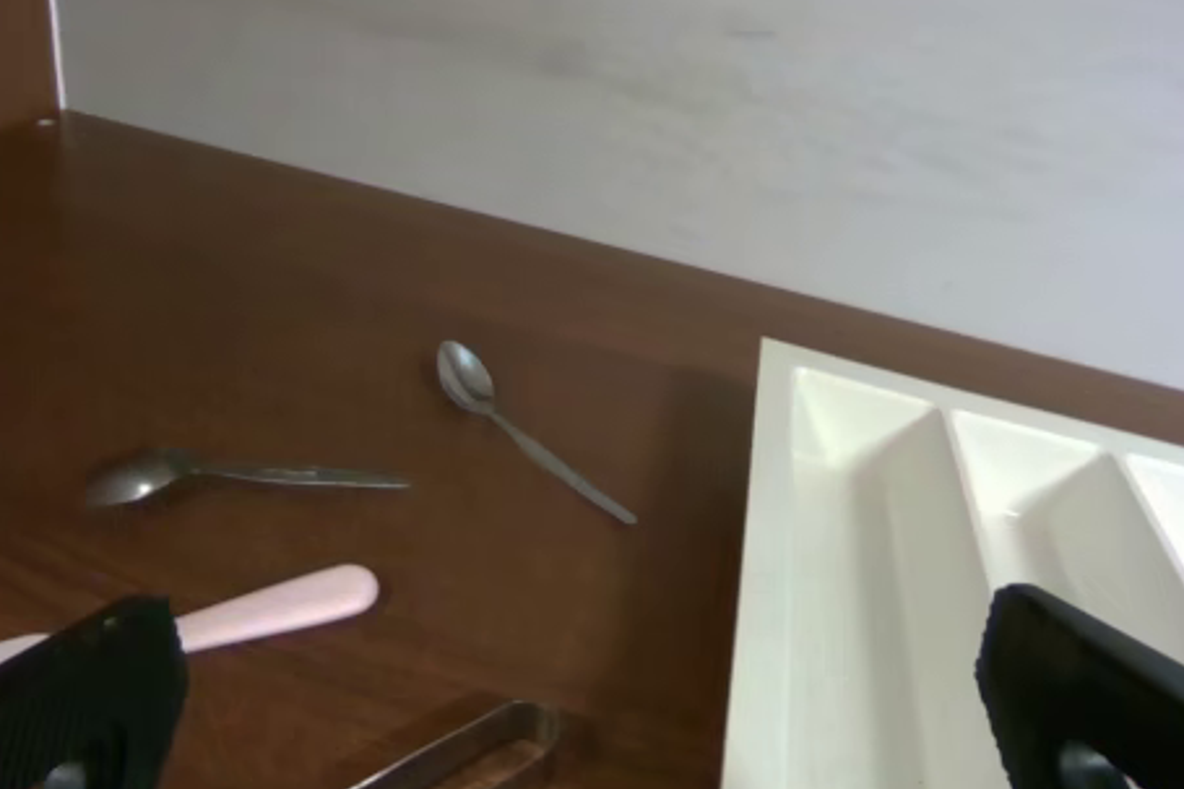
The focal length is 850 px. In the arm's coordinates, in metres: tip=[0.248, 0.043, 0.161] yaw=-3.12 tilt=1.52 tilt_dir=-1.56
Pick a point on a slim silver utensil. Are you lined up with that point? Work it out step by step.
Slim silver utensil: pixel (467, 381)
Spot straight below the gripper: below the image
Offset right in the image ≈ -0.031 m
Offset up in the image ≈ 0.304 m
Image right, in the arm's axes = (cos(yaw), sin(yaw)) = (cos(-3.12), sin(-3.12)) = (-1.000, -0.022)
Image up, in the arm's axes = (-sin(yaw), cos(yaw)) = (0.022, -1.000)
Move = offset right * image right + offset up * image up = -0.031 * (-1.000, -0.022) + 0.304 * (0.022, -1.000) = (0.038, -0.303) m
Target = tip + move = (0.248, 0.043) + (0.038, -0.303) = (0.286, -0.260) m
Length of the move = sqrt(0.038^2 + (-0.303)^2) = 0.305 m
Lined up (within 0.02 m)? 0.305 >= 0.02, so no
